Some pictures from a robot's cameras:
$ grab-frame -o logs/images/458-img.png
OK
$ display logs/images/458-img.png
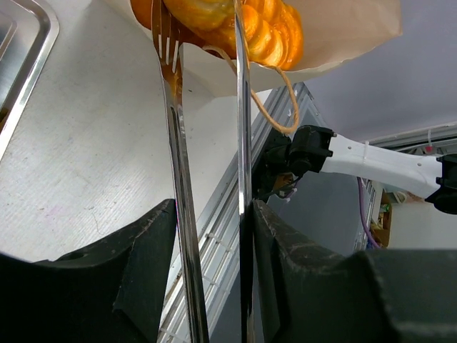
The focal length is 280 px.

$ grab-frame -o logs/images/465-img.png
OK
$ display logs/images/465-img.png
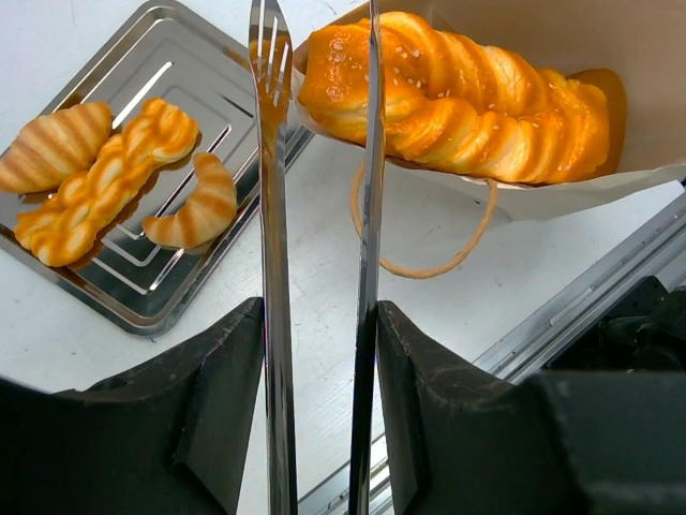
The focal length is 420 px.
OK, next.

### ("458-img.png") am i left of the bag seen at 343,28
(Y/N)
Y.

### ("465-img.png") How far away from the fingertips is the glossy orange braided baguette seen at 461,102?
About 166 mm.

